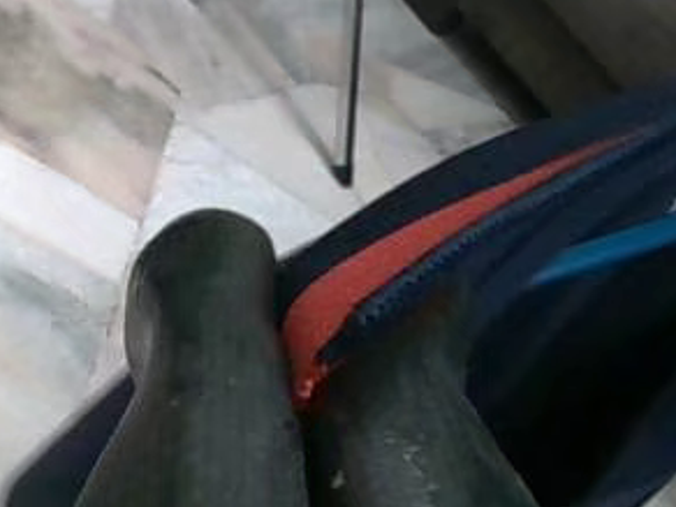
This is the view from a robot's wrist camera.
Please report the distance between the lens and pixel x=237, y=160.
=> 1.209 m
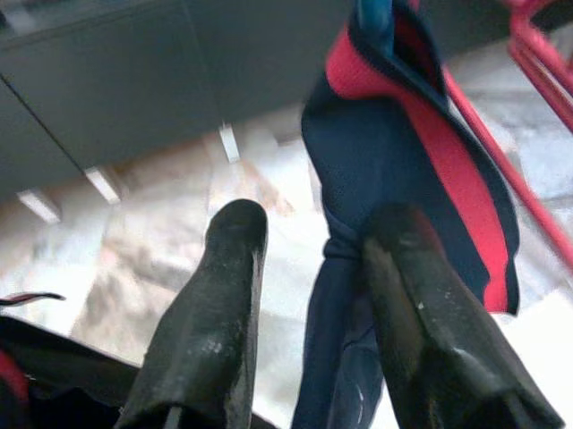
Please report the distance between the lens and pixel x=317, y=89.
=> 0.106 m
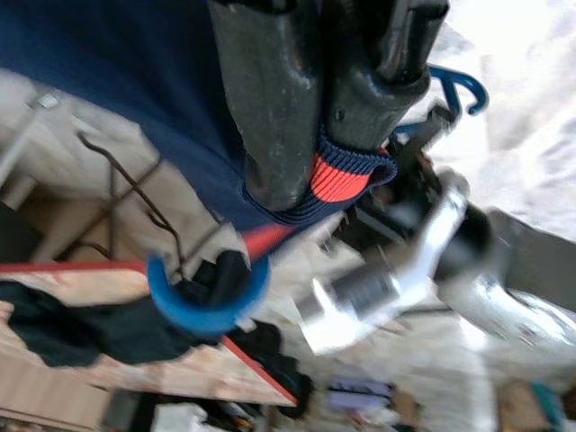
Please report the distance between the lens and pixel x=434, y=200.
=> 0.208 m
